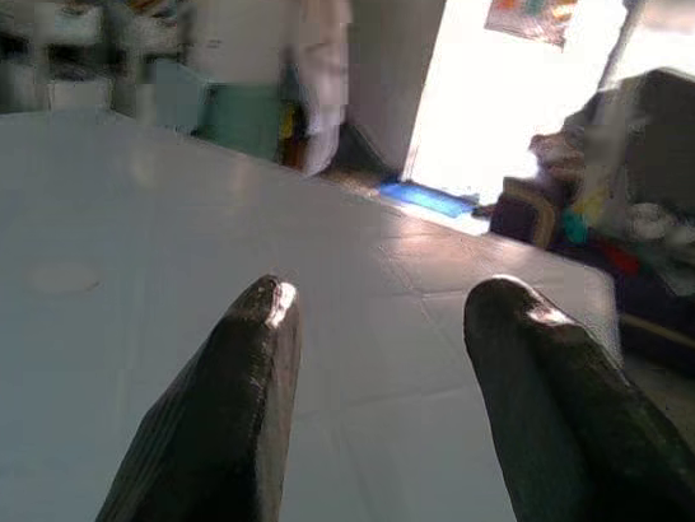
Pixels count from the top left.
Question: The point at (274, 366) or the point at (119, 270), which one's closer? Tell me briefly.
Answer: Should be the point at (274, 366).

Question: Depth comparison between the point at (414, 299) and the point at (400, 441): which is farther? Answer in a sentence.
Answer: The point at (414, 299) is the more distant one.

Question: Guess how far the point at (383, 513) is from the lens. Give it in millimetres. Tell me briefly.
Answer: Somewhere near 246 millimetres.

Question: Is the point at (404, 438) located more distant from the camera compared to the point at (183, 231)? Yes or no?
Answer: No.

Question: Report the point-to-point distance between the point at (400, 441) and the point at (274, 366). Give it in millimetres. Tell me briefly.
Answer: Somewhere around 240 millimetres.

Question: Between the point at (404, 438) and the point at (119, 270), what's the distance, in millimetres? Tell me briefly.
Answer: approx 245 millimetres

